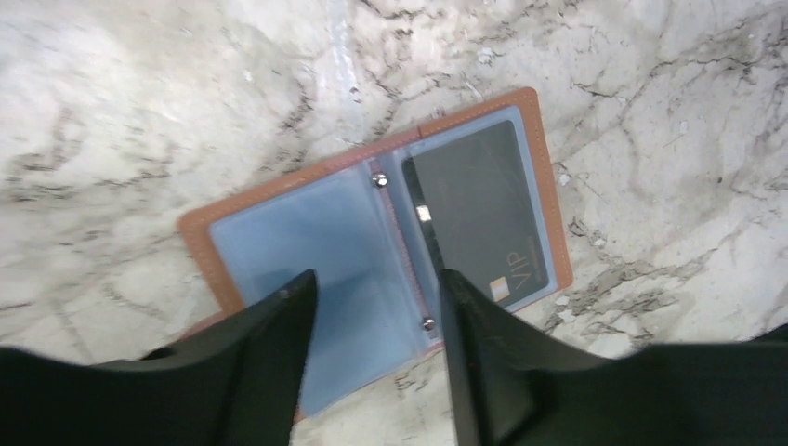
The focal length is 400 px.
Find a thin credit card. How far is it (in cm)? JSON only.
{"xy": [466, 176], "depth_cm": 17.4}
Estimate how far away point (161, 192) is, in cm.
14.7
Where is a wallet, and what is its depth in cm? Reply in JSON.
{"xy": [433, 200], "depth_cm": 17.4}
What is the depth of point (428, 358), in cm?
20.2
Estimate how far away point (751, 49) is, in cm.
22.5
